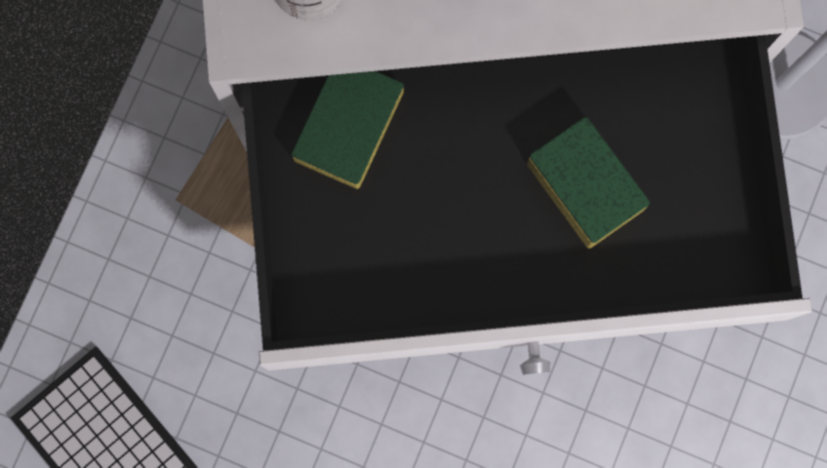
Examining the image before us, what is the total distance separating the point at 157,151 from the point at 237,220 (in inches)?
5.19

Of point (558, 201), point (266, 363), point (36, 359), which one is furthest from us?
point (36, 359)

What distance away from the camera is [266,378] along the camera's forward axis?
5.382 ft

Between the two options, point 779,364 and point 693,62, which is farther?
point 779,364

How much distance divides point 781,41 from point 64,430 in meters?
0.93

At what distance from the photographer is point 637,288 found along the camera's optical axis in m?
1.25

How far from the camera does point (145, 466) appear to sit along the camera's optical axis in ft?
5.27

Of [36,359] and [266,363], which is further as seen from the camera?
[36,359]

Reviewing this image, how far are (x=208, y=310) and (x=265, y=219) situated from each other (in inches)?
17.65

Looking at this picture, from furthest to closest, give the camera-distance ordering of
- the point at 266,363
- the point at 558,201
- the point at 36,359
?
the point at 36,359
the point at 558,201
the point at 266,363

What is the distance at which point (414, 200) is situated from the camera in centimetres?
125.7

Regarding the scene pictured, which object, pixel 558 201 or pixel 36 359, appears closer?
pixel 558 201

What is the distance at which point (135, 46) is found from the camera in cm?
238.4

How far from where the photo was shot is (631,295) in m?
1.25

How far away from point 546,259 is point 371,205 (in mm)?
168

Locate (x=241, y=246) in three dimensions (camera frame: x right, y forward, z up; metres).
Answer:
(-0.209, 1.665, -0.015)

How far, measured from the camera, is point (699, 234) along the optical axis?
1254mm

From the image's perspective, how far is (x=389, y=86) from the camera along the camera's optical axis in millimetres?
1248

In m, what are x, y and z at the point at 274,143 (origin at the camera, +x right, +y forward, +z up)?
(-0.128, 1.264, 0.083)

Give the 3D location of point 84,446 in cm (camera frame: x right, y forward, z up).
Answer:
(-38.7, 161.3, -25.0)

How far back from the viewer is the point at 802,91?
1684mm

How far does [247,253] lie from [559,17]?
61.7 centimetres

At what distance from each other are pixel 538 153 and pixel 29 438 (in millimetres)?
752
